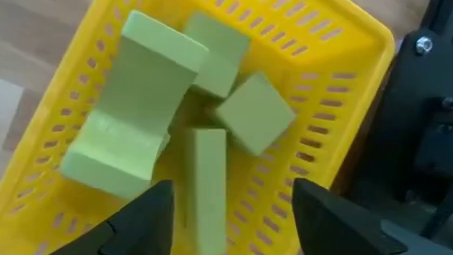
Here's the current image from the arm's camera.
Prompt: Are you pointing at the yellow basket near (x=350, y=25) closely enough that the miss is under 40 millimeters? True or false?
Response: false

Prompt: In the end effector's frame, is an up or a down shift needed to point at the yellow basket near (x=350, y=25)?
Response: It's up in the gripper's frame.

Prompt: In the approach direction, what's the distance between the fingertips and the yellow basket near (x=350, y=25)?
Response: 53 millimeters from the fingertips.

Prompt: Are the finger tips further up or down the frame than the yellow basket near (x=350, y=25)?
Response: The finger tips are further down in the frame.

